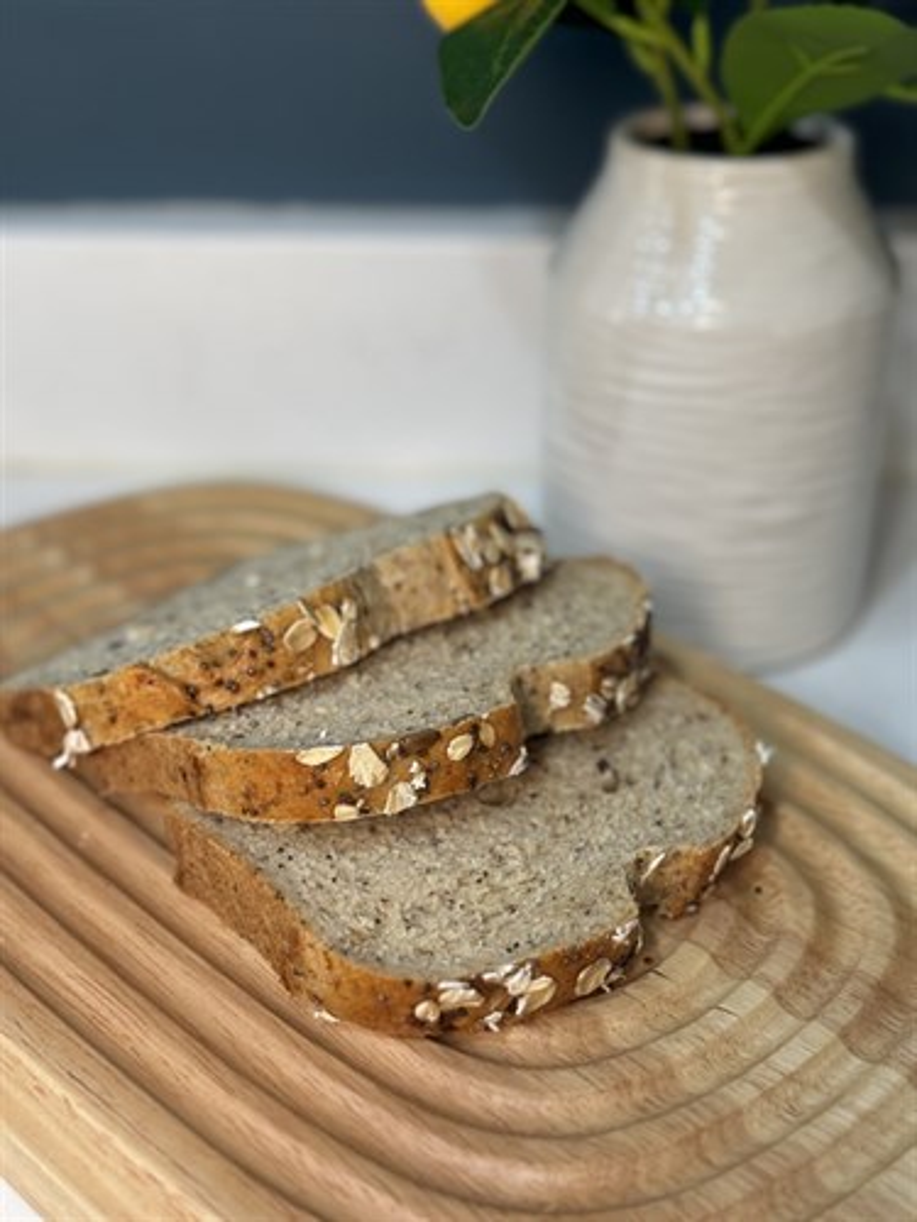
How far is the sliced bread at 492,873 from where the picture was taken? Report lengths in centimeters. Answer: 60.2 centimeters.
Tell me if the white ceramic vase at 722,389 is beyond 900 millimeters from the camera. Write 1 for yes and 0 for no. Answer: 0
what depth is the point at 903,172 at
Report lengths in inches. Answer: 30.1 inches.
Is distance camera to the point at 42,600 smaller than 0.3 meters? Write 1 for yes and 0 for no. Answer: 0
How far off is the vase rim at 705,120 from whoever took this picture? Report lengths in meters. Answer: 0.706 meters.
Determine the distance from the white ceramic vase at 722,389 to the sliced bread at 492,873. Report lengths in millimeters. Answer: 141 millimeters.
